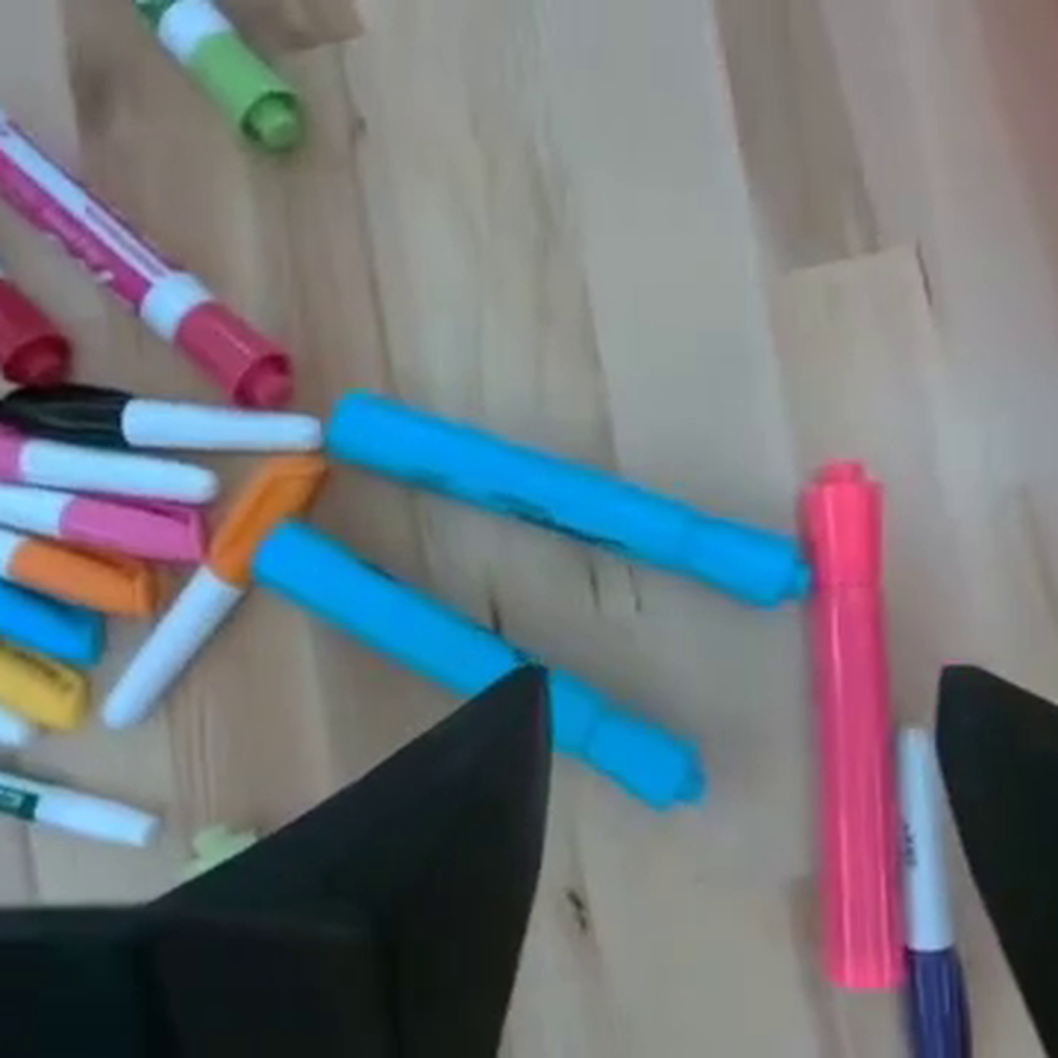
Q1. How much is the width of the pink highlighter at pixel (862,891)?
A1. Around 0.7 inches across.

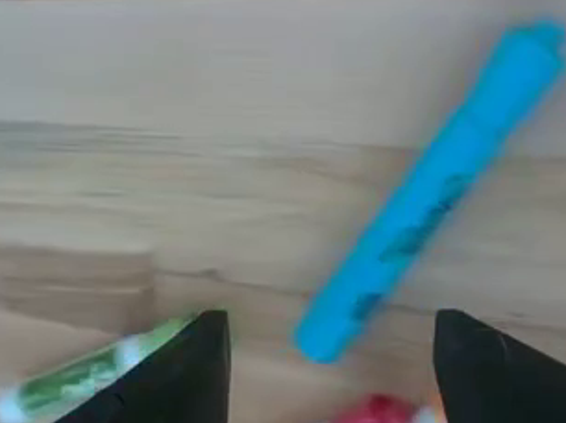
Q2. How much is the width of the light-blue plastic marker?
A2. Around 0.6 inches across.

